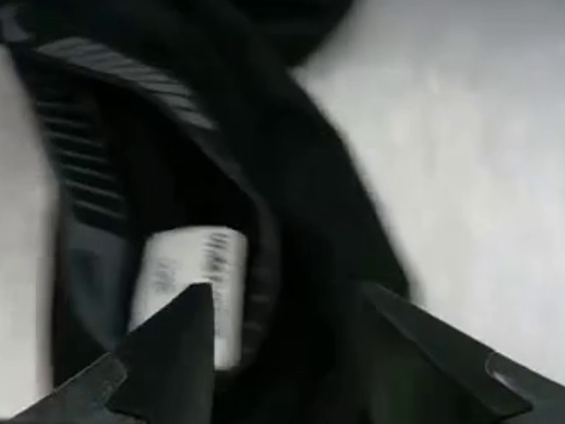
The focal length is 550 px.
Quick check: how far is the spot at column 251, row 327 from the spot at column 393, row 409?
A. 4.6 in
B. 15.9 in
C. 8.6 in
A
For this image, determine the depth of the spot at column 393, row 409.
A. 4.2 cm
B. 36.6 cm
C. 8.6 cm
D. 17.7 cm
C
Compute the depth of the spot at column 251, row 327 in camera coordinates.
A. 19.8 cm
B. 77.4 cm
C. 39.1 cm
A
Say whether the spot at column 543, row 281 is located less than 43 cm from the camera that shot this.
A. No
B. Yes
B
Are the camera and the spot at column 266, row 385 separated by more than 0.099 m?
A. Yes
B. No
A
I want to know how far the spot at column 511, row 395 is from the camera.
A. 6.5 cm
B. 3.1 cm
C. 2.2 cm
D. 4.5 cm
A
